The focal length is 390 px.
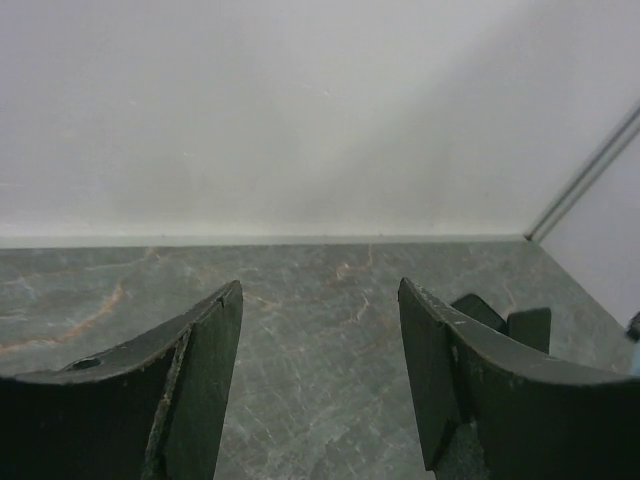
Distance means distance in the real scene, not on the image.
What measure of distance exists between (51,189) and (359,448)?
39.2 cm

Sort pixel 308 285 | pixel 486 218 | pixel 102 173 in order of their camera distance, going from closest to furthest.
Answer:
pixel 102 173, pixel 308 285, pixel 486 218

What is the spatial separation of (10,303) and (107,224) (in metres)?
0.13

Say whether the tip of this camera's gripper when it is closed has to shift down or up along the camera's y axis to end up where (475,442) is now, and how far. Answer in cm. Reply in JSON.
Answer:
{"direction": "down", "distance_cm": 2.1}

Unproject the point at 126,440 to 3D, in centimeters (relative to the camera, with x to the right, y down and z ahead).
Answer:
(-3.2, 3.2, 6.2)

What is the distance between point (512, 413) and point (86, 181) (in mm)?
447

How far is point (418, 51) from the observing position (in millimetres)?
445

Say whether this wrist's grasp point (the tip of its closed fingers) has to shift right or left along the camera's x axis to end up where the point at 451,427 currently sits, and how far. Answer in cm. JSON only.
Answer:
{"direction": "right", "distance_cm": 3.1}

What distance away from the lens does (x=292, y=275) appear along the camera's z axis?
485mm

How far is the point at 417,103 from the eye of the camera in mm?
496

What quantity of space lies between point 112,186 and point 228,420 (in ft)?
0.89

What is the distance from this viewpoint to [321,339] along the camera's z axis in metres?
0.43

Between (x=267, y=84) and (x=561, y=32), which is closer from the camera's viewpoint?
(x=267, y=84)

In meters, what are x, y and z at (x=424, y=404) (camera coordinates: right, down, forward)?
(0.029, 0.048, 0.113)

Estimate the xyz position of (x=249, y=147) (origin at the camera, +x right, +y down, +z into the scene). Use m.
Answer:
(-0.088, -0.107, 0.449)

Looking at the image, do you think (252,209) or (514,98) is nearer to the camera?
(252,209)

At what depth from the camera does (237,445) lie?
1.040ft

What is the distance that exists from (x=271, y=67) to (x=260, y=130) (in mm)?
70

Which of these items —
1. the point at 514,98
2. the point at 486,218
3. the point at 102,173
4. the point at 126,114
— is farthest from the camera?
the point at 486,218

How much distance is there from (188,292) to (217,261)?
5.8 centimetres

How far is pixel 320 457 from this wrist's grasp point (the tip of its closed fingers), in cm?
24.8

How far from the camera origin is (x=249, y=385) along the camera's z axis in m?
0.36

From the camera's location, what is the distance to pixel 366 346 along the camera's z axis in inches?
17.39

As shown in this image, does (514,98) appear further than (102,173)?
Yes

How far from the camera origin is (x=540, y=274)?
0.71m

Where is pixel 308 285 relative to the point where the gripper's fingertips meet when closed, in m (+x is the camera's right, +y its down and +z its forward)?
(-0.020, 0.036, 0.333)

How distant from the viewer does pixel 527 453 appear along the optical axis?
6.1 centimetres
